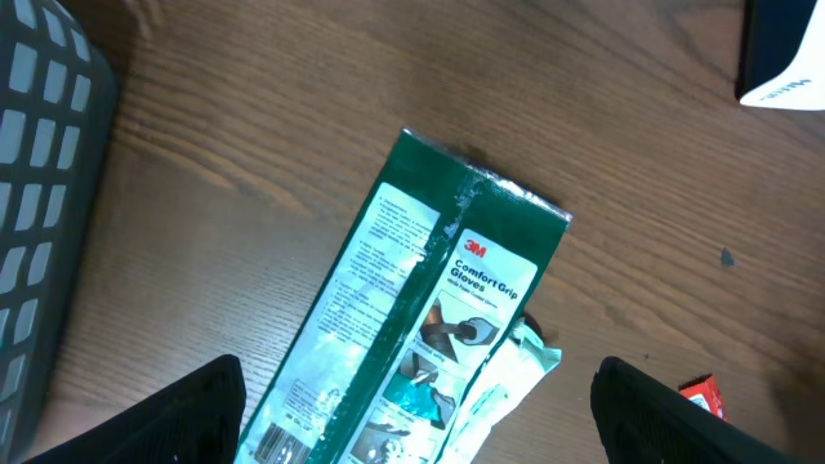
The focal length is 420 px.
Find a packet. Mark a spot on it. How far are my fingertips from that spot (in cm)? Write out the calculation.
Where the fingertips would meet: at (411, 380), depth ≈ 9.5 cm
Packet: at (454, 237), depth ≈ 29.9 cm
Ahead = object depth - fingertip depth = 29.9 - 9.5 = 20.4 cm
Right of the fingertips ≈ 2.9 cm
Down from the fingertips ≈ -3.0 cm
Straight-line distance = √(ahead² + right² + down²) = √(20.4² + 2.9² + (-3.0)²) = 20.8 cm
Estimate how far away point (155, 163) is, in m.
0.30
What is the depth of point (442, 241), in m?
0.30
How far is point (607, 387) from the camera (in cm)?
8.9
